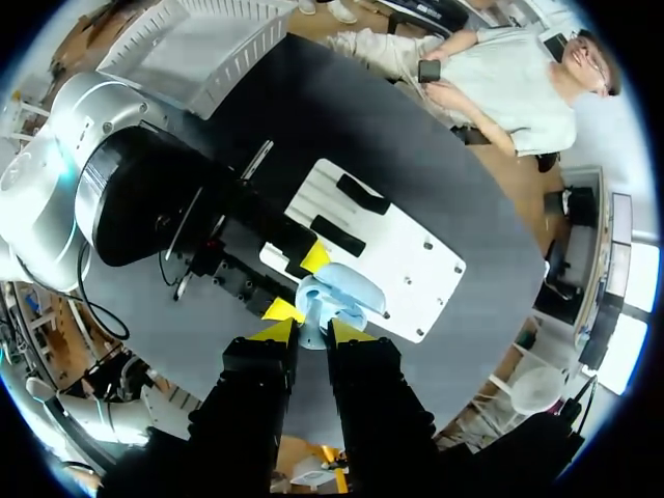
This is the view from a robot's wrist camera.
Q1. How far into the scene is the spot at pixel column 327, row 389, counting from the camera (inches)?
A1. About 12.6in.

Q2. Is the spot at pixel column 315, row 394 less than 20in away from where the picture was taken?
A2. Yes.

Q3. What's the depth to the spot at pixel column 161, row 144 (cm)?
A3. About 7.6cm.

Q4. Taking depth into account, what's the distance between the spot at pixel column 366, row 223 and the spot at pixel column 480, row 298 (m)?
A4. About 0.292m.

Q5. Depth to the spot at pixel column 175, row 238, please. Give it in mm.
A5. About 116mm.

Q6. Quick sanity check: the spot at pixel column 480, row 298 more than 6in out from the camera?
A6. Yes.

